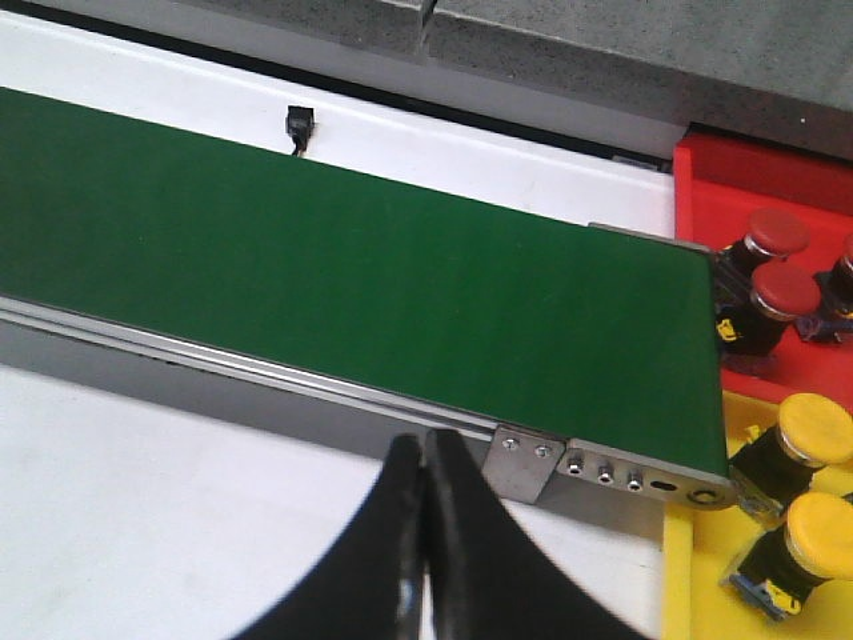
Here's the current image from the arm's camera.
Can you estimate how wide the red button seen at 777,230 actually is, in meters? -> 0.036 m.
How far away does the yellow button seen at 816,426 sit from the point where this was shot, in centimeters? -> 31.5 cm.
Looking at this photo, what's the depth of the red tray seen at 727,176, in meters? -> 0.538 m.
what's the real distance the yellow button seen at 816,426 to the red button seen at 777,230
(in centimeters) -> 13.7 cm.
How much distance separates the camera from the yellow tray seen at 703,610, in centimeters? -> 33.0 cm.
